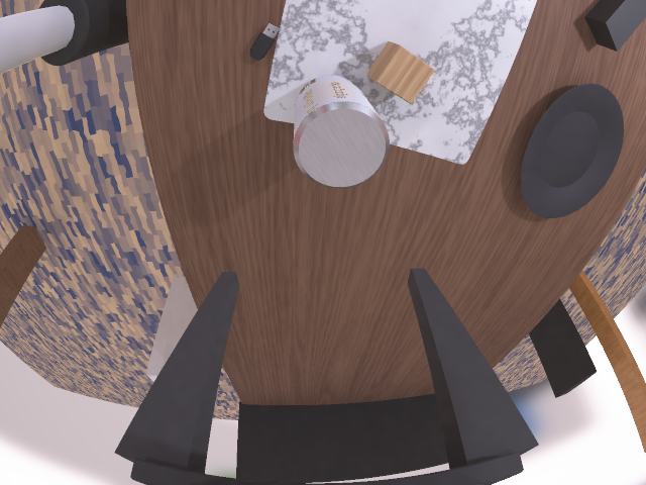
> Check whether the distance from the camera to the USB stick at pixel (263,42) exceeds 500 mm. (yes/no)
No.
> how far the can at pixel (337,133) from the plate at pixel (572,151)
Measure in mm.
About 388 mm.
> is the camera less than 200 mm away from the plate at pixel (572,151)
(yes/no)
No.
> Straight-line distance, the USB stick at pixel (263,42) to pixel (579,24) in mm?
About 387 mm.
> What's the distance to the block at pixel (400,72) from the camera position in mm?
About 239 mm.
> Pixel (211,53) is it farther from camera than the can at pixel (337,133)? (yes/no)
Yes.
